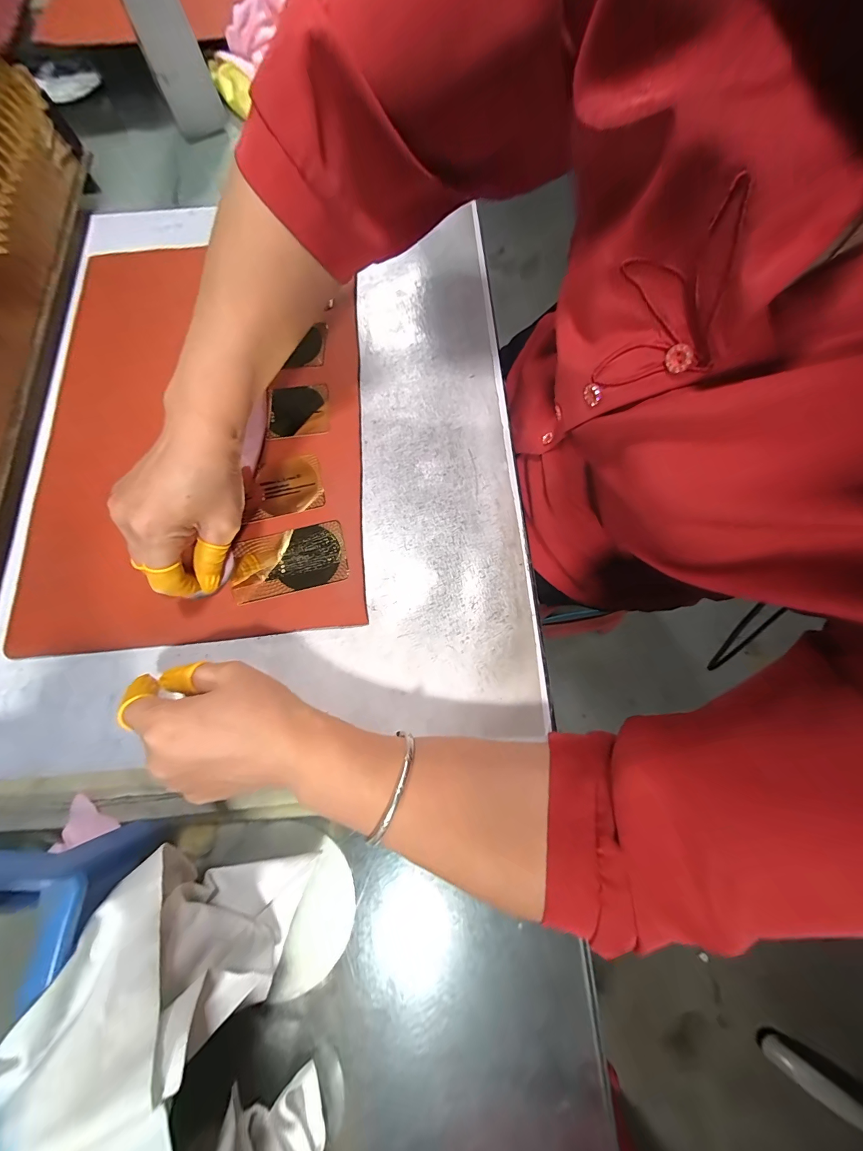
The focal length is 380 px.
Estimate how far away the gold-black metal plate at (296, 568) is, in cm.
28.2
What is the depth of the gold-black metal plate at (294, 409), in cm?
31.8
